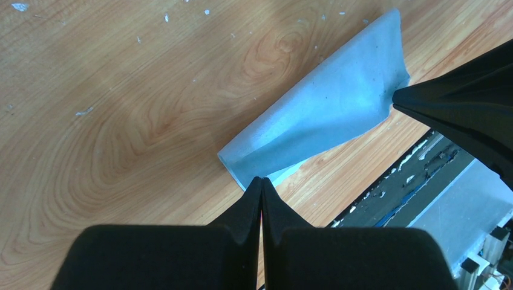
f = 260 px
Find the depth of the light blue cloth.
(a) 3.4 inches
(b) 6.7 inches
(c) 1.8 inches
b
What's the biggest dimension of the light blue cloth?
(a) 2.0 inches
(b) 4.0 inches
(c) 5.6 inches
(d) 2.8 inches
c
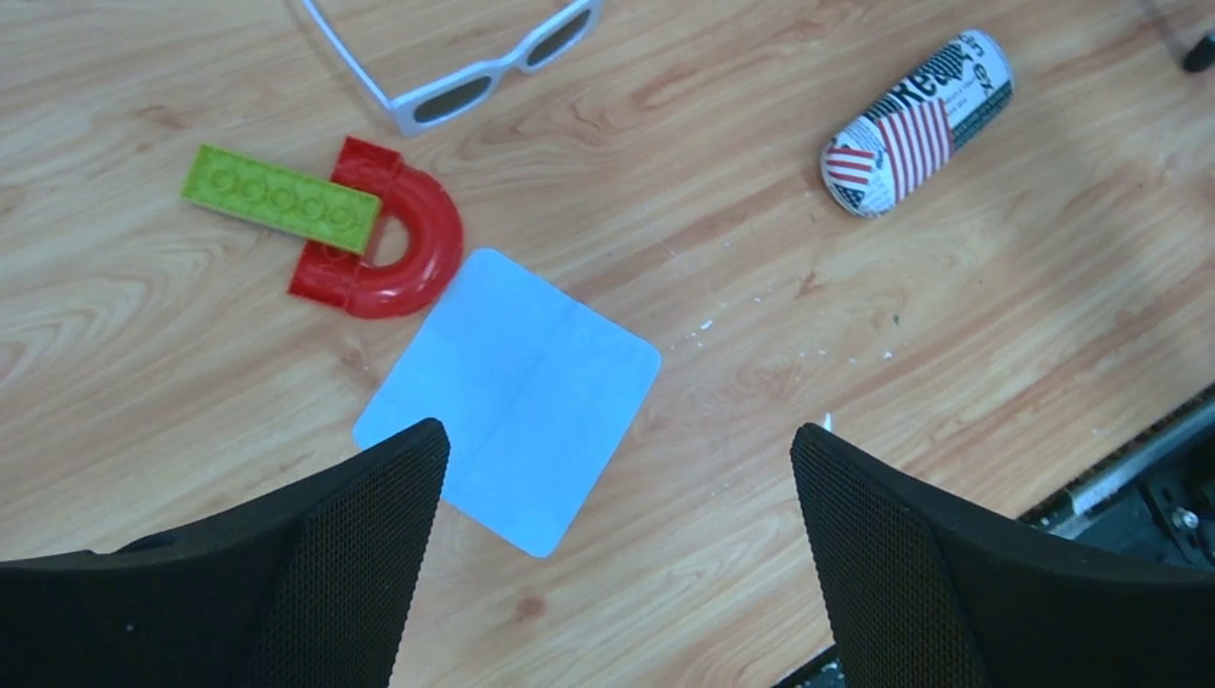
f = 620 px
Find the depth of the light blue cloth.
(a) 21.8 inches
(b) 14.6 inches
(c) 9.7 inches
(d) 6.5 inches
b
